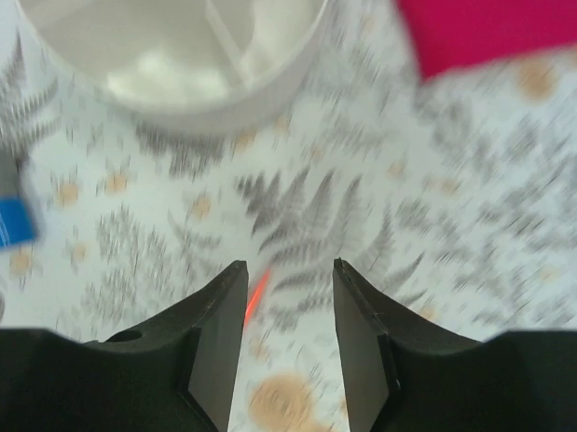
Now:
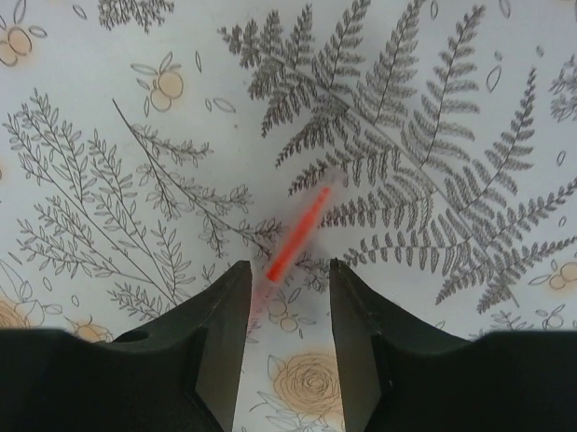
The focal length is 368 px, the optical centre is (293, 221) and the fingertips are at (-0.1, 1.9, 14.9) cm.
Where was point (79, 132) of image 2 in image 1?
[143, 227]
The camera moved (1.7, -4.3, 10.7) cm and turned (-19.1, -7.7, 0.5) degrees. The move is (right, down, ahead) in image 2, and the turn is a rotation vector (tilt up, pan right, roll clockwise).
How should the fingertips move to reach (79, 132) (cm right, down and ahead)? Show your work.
Match in image 1: (143, 227)
Lens distortion: small
With the camera's turn undone = (143, 227) rotated by (19.1, 7.7, -0.5) degrees = (192, 104)
Disparity in x = 192 - 79 = 113 px
Pixels from centre = 192 - 293 = -101 px
Depth = (focal length * move right - pixels from centre * move ahead) / disparity = (368 * 1.7 - (-101) * 10.7) / 113 = (625.6 - (-1080.7)) / 113 = 1706.3 / 113 = 15.1 cm
Right of the camera = (x - centre x) * depth / focal length = (79 - 293) * 15.1 / 368 = -8.8 cm
Down from the camera = (y - centre y) * depth / focal length = (132 - 221) * 15.1 / 368 = -3.7 cm
Offset = (right, down, depth) - fingertips = (-8.8, -3.7, 15.1) - (-0.1, 1.9, 14.9) = (-8.7, -5.6, 0.2) cm
Between the fingers? no
